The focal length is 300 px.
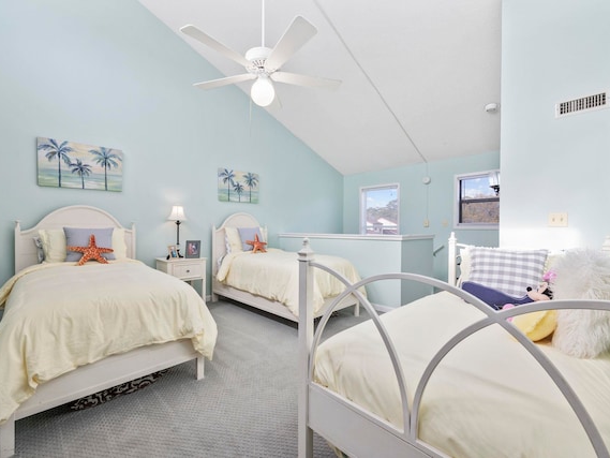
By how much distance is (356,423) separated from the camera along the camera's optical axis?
3.34 feet

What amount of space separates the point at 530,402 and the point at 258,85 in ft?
7.36

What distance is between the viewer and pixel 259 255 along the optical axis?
146 inches

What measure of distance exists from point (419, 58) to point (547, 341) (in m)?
3.10

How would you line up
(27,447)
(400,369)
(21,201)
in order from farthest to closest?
(21,201), (27,447), (400,369)

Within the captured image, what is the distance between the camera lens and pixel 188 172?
385cm

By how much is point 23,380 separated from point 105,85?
3.10 meters

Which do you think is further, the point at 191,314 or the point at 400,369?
the point at 191,314

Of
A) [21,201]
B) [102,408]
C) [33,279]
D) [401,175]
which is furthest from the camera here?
[401,175]

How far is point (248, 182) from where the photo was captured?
14.6 feet

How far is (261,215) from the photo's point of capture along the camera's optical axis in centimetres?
467

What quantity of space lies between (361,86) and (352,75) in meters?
0.20

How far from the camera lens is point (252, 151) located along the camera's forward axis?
4.54 metres

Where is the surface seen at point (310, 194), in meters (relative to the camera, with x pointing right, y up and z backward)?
(0.09, 0.63, -5.45)

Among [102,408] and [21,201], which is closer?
[102,408]

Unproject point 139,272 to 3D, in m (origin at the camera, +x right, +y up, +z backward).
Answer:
(-1.32, -0.35, -2.31)

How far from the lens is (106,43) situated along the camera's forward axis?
3.21 m

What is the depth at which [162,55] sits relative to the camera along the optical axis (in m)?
3.63

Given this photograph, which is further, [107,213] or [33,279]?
[107,213]

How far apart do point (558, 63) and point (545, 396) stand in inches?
95.9

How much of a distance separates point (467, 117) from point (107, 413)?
466cm

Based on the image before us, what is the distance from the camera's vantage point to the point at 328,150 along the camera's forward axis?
212 inches

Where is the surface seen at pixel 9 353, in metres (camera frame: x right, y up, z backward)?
(-1.36, -0.57, -1.31)
